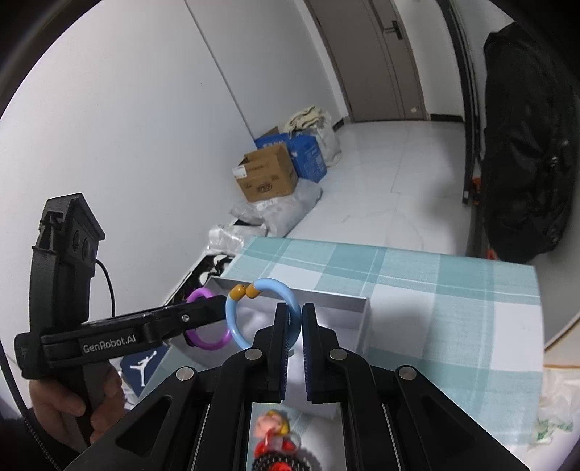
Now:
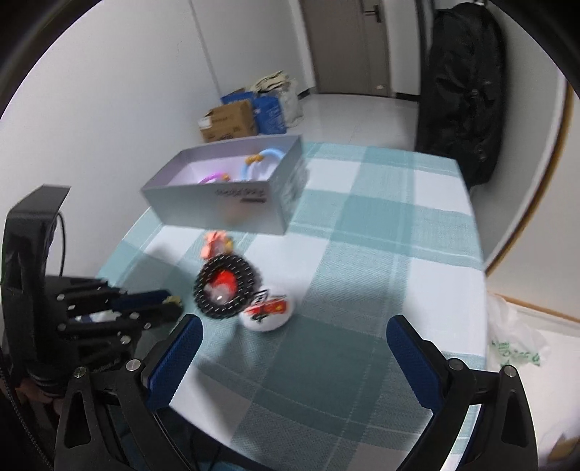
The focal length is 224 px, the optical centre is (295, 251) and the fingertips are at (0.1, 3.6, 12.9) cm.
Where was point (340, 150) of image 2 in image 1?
[409, 265]
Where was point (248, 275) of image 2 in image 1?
[306, 467]
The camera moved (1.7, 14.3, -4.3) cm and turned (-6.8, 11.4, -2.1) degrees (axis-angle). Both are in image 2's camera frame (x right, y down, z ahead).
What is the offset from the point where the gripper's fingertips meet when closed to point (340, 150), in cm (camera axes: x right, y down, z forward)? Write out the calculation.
Match in image 1: (409, 265)
Lens distortion: too large to triangulate
Depth by eye ≈ 30.4 cm
Right of the camera ≈ 6.7 cm
Down from the camera ≈ -15.1 cm
From the fingertips = (right, down, depth) - fingertips = (6.7, -15.1, 30.4) - (0.1, 3.6, 12.9) = (6.6, -18.7, 17.5) cm
Between the fingers? no
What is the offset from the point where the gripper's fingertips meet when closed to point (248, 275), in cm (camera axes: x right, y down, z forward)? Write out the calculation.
Match in image 1: (306, 467)
Lens distortion: too large to triangulate
Depth by eye ≈ 16.8 cm
Right of the camera = (x - centre x) · depth / focal length = (248 - 295) · 16.8 / 224 = -3.5 cm
Down from the camera = (y - centre y) · depth / focal length = (275 - 251) · 16.8 / 224 = 1.8 cm
From the fingertips = (right, down, depth) - fingertips = (-3.5, 1.8, 16.8) - (0.1, 3.6, 12.9) = (-3.6, -1.8, 3.9) cm
Between the fingers? no
